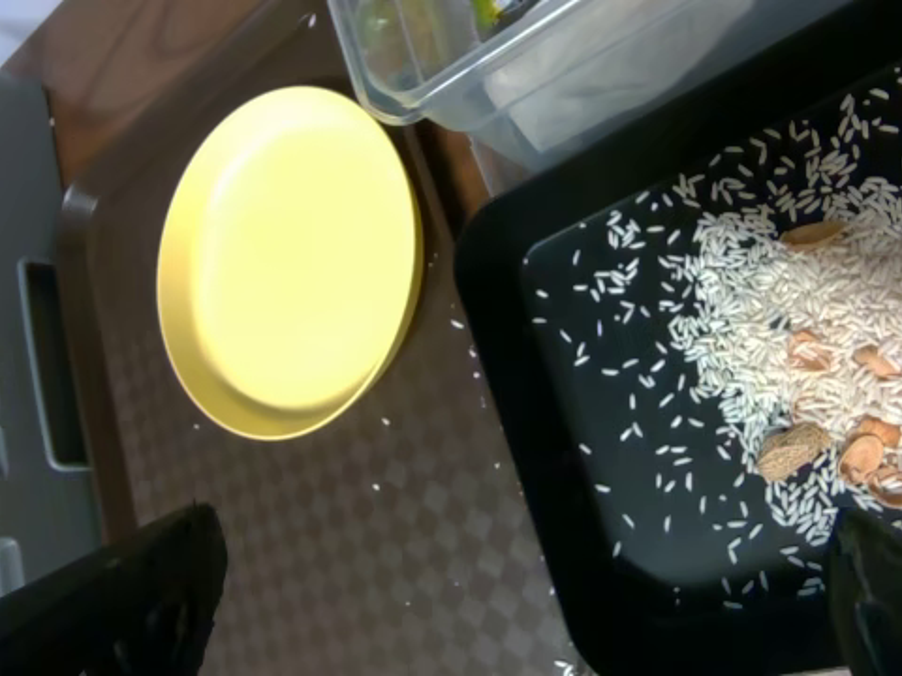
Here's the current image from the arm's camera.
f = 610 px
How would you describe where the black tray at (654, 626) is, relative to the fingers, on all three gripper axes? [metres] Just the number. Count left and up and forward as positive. -0.053, -0.131, 0.098
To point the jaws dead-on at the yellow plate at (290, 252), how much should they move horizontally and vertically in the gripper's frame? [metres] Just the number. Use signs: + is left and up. 0.125, -0.025
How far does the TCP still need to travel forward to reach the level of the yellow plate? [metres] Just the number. 0.248
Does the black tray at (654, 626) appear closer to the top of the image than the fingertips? no
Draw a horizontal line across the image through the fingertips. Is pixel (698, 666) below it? yes
